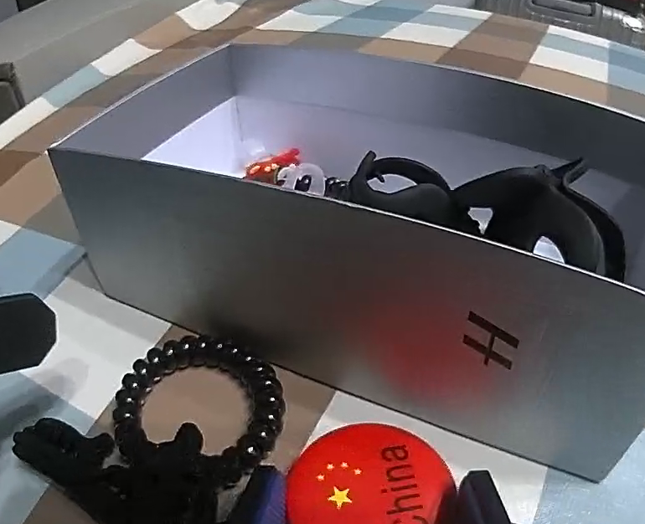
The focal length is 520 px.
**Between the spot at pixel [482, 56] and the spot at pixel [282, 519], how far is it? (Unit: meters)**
Around 0.375 m, point to point.

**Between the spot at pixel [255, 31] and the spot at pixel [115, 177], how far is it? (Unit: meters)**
Around 0.375 m, point to point.

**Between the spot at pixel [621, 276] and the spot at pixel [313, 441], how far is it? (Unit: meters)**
Around 0.097 m, point to point.

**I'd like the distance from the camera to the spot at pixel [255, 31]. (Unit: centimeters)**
I'd estimate 45.7 cm.

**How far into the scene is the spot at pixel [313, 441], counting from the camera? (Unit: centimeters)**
Close to 12.4 cm.

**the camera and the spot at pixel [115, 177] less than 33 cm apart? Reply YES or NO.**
YES

